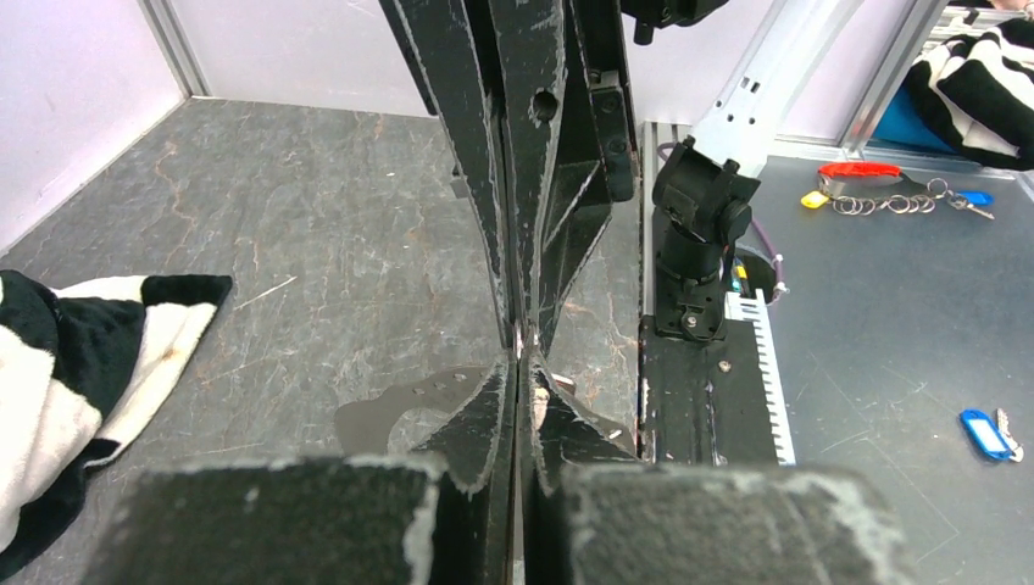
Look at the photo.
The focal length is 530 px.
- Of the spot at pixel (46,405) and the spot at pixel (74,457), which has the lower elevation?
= spot at pixel (74,457)
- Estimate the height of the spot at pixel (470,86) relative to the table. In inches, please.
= 13.4
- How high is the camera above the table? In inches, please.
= 16.4
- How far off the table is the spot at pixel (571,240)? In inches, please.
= 11.2
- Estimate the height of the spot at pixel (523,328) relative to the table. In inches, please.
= 11.5
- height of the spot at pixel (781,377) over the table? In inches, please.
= 0.0
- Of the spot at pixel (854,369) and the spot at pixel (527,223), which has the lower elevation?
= spot at pixel (854,369)
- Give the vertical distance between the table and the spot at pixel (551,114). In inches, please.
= 13.2
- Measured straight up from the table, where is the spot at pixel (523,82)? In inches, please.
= 13.5
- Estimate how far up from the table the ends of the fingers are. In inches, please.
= 11.5
